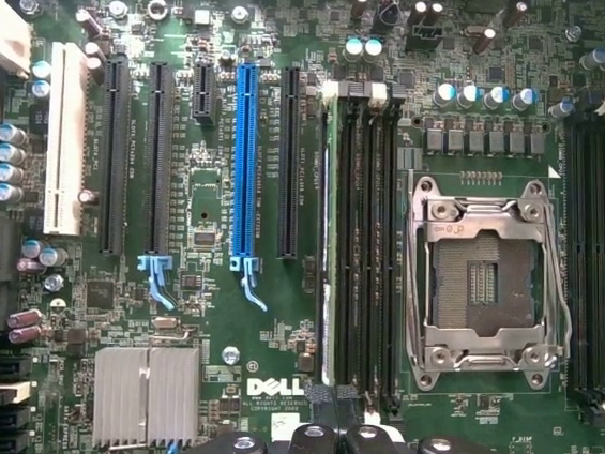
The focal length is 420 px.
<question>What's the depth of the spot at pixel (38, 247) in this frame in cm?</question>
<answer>19.1cm.</answer>
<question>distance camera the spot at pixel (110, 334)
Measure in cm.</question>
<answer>19.6cm.</answer>
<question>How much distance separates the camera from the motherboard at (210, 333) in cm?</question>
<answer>19.8cm.</answer>
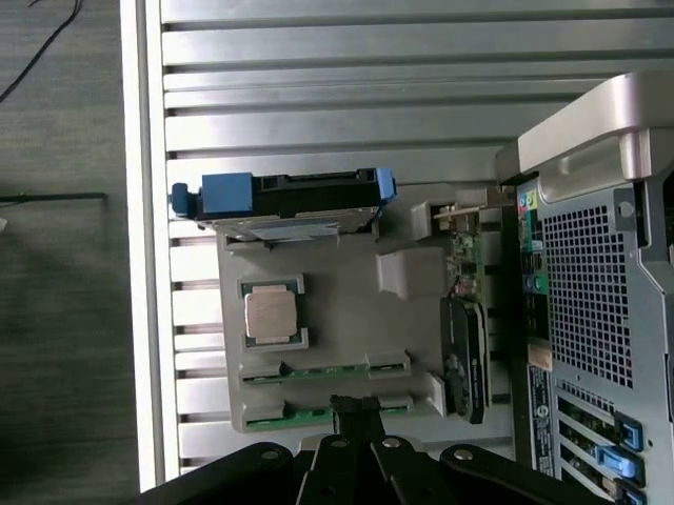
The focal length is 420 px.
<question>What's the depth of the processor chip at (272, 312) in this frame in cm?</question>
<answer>35.4cm.</answer>
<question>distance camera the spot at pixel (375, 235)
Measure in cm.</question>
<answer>33.8cm.</answer>
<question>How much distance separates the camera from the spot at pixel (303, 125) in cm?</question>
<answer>38.1cm.</answer>
